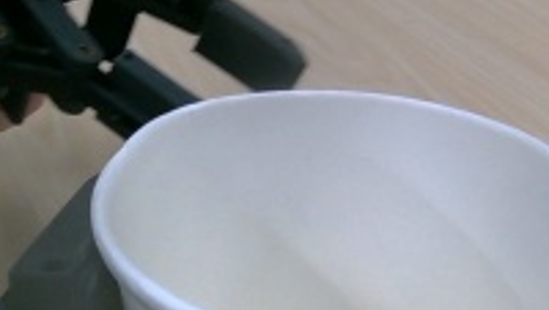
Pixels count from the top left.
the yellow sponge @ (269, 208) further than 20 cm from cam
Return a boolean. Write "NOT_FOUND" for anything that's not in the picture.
NOT_FOUND

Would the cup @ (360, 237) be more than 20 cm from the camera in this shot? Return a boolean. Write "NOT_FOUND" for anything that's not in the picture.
False

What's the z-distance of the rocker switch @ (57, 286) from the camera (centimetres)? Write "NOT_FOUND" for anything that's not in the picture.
NOT_FOUND

